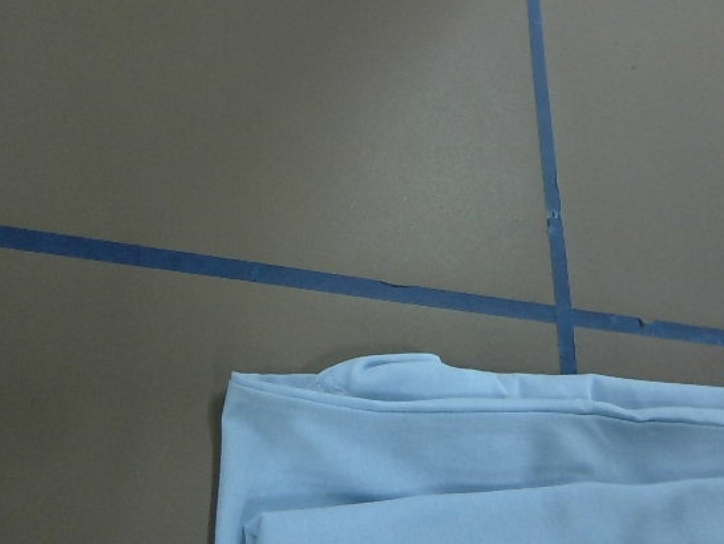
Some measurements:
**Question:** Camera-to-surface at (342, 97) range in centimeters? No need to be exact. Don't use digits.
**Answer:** thirty-five centimetres

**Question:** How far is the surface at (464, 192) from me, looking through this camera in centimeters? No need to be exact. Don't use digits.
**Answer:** thirty-five centimetres

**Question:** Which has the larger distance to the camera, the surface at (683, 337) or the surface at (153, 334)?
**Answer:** the surface at (683, 337)

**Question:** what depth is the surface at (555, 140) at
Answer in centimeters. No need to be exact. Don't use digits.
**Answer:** thirty-eight centimetres

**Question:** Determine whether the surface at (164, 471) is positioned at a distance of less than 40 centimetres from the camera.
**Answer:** yes

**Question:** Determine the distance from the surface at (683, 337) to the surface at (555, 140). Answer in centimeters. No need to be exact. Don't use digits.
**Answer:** fourteen centimetres

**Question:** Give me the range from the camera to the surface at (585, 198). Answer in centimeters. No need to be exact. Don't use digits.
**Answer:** thirty-seven centimetres

